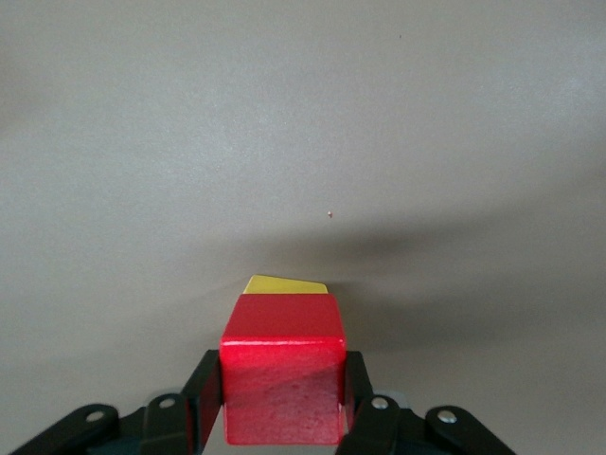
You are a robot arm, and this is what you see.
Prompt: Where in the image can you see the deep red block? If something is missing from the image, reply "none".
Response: x=282, y=365

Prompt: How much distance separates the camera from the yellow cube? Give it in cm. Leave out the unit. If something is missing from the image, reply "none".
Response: 22.9

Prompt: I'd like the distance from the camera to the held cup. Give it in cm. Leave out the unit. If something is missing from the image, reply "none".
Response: none

